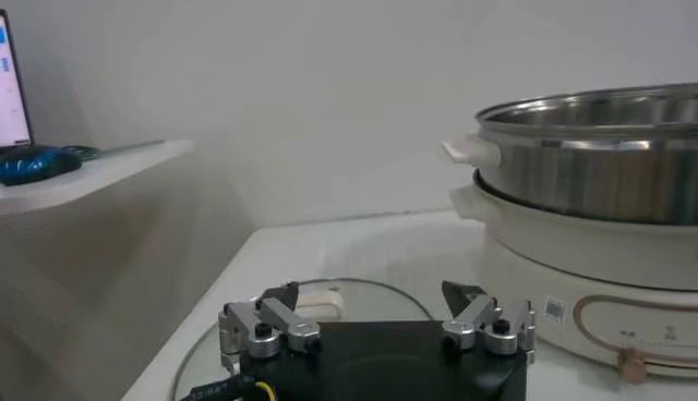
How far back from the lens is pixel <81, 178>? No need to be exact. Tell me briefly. The depth of pixel <81, 178> is 39 centimetres.
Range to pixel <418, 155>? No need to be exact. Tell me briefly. Seen from the camera, pixel <418, 155> lies at a depth of 70 centimetres.
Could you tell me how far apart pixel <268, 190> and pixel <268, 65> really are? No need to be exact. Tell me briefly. From pixel <268, 190> to pixel <268, 65> it is 24 centimetres.
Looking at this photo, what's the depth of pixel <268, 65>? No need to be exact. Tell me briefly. From the viewpoint of this photo, pixel <268, 65> is 66 centimetres away.
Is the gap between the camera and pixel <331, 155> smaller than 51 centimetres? No.
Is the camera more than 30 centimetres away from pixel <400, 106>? Yes.
